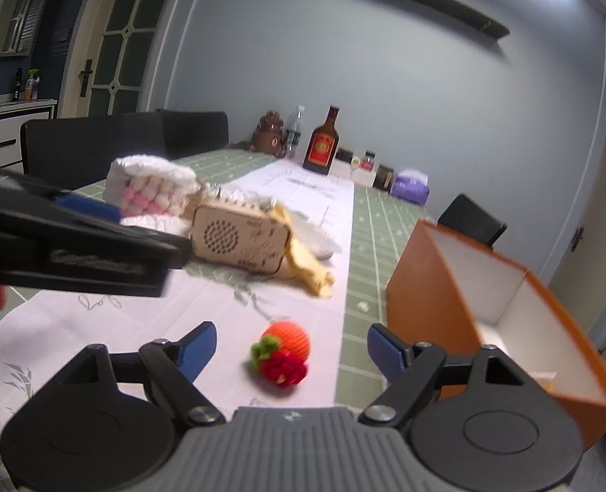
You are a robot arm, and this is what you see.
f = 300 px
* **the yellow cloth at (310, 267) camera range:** 36.8 centimetres.
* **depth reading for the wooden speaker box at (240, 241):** 34.7 centimetres.
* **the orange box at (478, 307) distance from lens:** 41.2 centimetres.
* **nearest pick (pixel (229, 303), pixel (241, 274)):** Pixel (229, 303).
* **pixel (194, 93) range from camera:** 118.0 centimetres.
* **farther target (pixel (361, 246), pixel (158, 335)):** Pixel (361, 246).
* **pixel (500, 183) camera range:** 110.3 centimetres.
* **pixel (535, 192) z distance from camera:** 107.3 centimetres.
